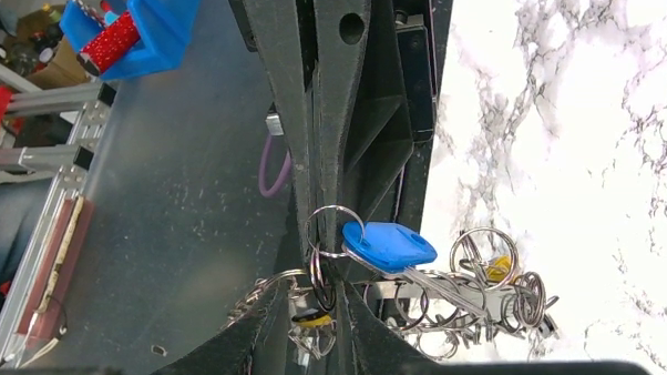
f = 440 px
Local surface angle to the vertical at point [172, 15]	4 deg
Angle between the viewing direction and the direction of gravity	34 deg
